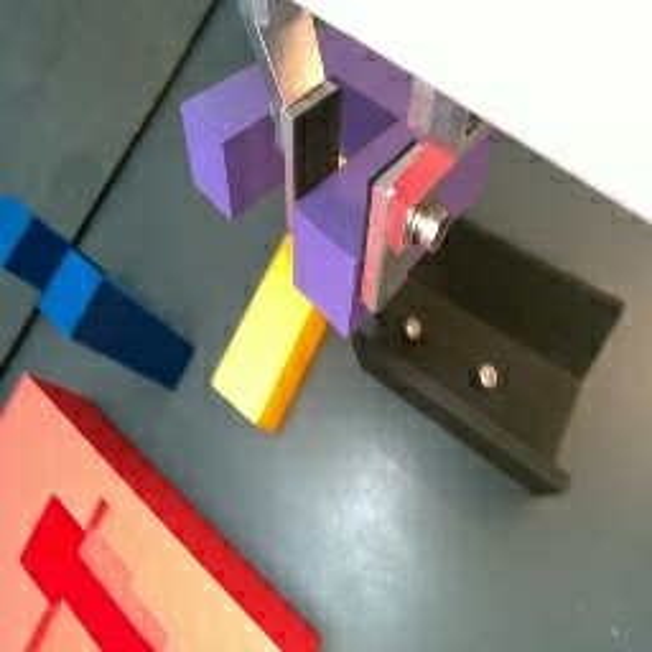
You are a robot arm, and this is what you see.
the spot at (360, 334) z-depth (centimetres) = 23
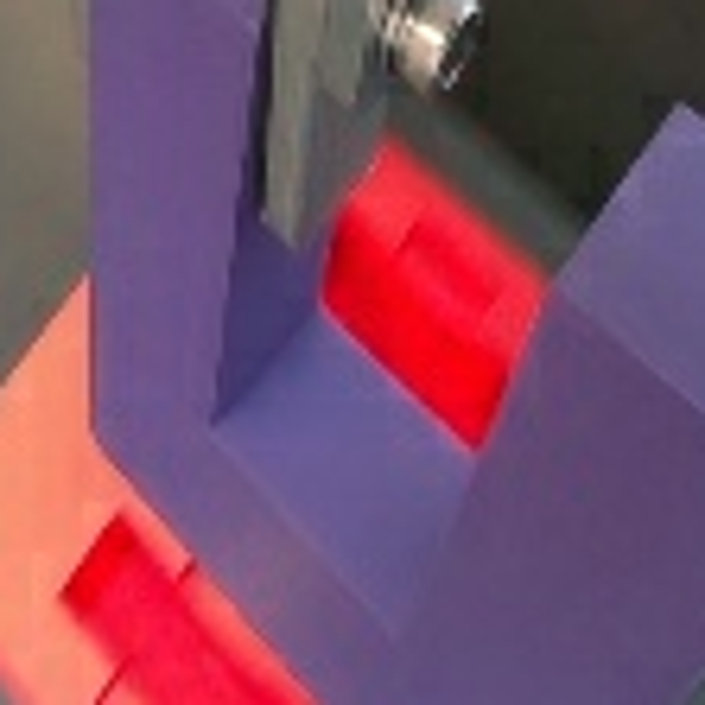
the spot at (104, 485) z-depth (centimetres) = 38
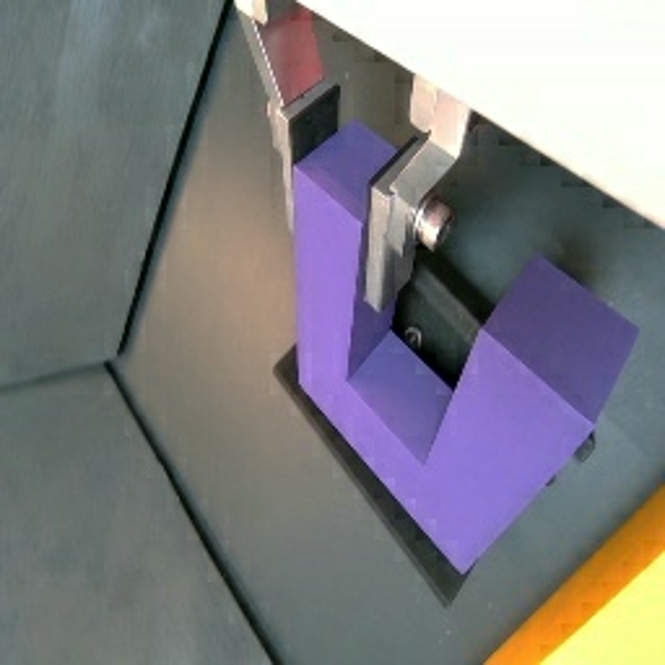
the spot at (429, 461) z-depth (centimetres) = 15
